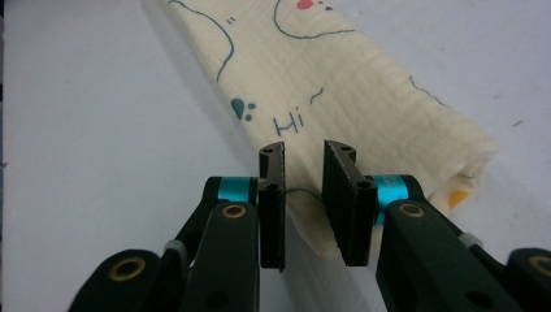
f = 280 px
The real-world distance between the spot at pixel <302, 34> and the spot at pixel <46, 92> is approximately 16.7 centimeters.
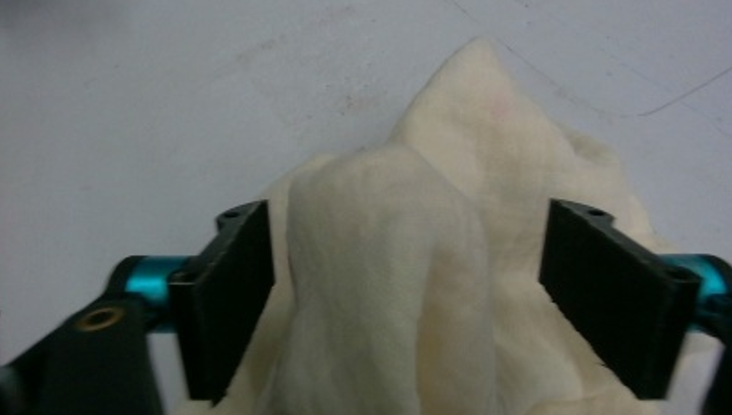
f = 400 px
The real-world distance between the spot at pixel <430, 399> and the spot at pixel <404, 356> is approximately 1.8 centimeters.
